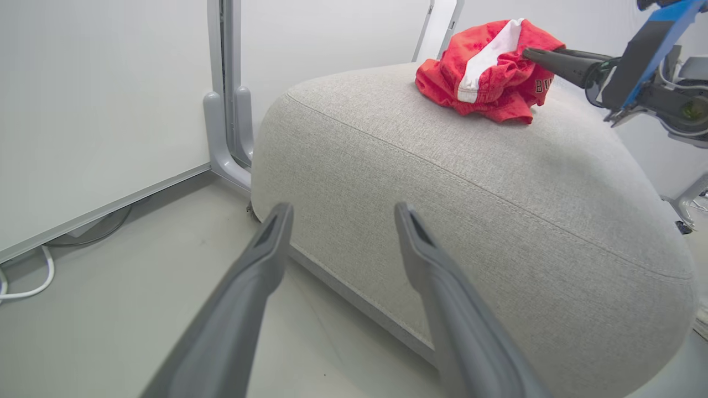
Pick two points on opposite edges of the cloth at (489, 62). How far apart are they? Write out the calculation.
True size ≈ 12.8 cm
Opposite edges: (471, 112), (505, 20)
Apparent size = √((505 - 471)² + (112 - 20)²) = 98 px
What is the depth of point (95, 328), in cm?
38.9
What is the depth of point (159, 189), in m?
0.559
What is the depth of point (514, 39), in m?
0.317
